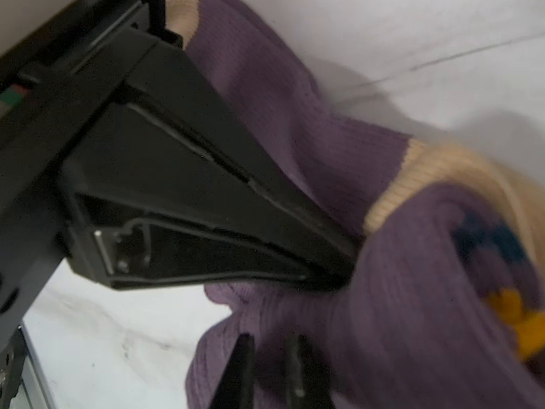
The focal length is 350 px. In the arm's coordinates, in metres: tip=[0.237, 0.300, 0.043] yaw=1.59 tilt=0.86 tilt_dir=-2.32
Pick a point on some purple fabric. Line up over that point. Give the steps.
Purple fabric: at (437, 396)
Going straight down, the gripper lands at: (264, 351)
Error right in the picture ≈ 0.044 m
Error up in the picture ≈ 0.005 m, after correcting for the viewing angle (in raw pixels, the point is below the landing spot)
Picture right, in the arm's axes = (cos(yaw), sin(yaw)) = (cos(1.59), sin(1.59)) = (-0.019, 1.000)
Picture up, in the arm's axes = (-sin(yaw), cos(yaw)) = (-1.000, -0.019)
Move = error right × picture right + error up × picture up = 0.044 × (-0.019, 1.000) + 0.005 × (-1.000, -0.019) = (-0.006, 0.044) m
Target = tip + move = (0.237, 0.300) + (-0.006, 0.044) = (0.231, 0.344) m
Length of the move = √((-0.006)² + 0.044²) = 0.044 m
Already lined up (within 0.02 m)? 0.044 ≥ 0.02, so no
